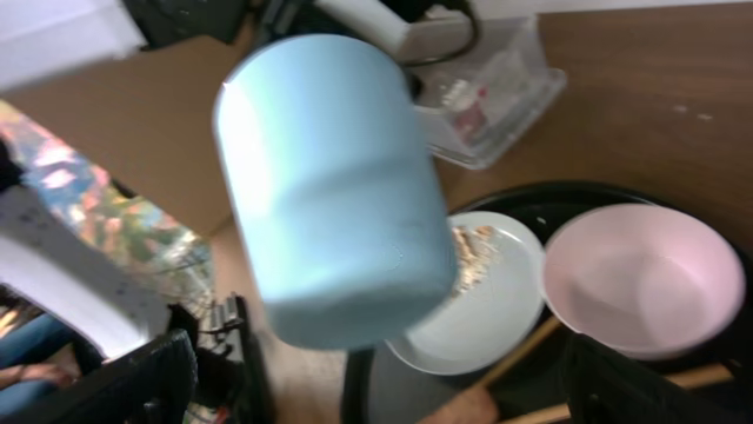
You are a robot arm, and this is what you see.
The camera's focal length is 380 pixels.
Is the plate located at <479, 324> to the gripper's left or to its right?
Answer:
right
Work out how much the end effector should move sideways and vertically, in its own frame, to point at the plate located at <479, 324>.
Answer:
10.3 centimeters to the right, 18.6 centimeters down.
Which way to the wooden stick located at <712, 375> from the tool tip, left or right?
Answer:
right
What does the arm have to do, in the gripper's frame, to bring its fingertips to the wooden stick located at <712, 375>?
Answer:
22.3 centimeters to the right, 13.1 centimeters down, 11.3 centimeters forward.
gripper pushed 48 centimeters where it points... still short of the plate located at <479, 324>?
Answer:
No.
